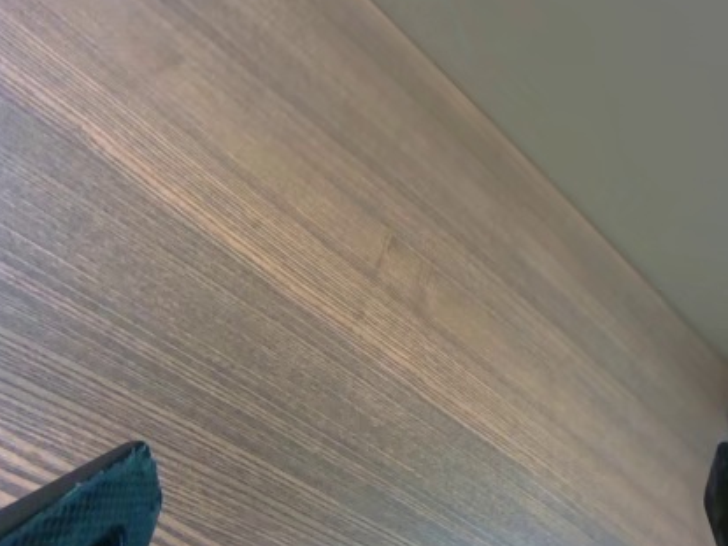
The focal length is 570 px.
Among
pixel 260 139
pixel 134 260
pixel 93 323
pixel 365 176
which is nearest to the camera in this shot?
pixel 93 323

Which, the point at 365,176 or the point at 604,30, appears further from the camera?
the point at 604,30

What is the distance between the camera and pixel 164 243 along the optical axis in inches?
10.61

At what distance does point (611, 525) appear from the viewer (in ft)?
1.24

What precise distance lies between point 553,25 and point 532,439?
38.7 cm

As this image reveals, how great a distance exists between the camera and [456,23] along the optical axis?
55.3 centimetres

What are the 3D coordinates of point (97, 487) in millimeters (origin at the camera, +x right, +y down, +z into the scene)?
(-37, 30, 84)

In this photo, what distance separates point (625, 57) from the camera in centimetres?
51.9

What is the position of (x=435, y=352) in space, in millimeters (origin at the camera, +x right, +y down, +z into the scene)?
(46, 49, 352)

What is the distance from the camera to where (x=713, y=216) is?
59.9 cm

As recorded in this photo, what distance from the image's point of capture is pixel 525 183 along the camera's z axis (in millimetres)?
582

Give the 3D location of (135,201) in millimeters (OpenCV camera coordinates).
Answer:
(-102, -33, 272)

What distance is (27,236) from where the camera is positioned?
0.764 feet

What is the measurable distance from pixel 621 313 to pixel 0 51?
0.55 m

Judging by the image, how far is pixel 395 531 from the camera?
26.8cm

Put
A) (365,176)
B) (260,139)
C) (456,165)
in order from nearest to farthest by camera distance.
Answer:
1. (260,139)
2. (365,176)
3. (456,165)

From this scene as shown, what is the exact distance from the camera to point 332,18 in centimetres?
48.6

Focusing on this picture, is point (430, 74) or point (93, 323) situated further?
point (430, 74)

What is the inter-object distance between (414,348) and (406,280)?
4.9cm

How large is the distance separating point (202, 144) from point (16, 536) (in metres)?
0.27

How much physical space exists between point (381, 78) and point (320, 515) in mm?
363

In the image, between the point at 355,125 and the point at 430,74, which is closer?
the point at 355,125

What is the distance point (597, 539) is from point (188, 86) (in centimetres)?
37.8
